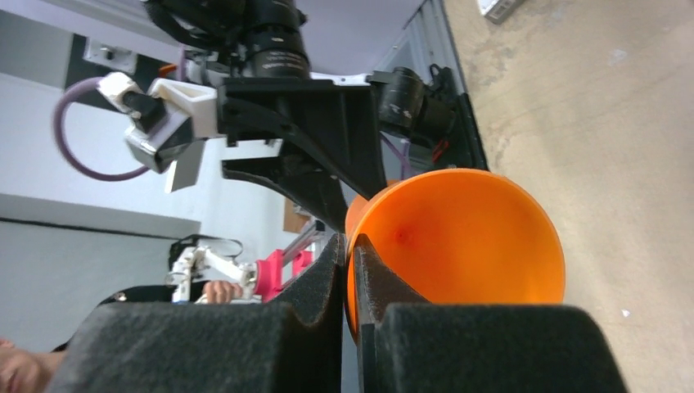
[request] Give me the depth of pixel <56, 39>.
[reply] Looks like 8.1 ft.
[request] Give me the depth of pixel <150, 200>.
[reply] Looks like 8.1 ft.
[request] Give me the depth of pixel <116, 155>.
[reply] Looks like 7.7 ft.
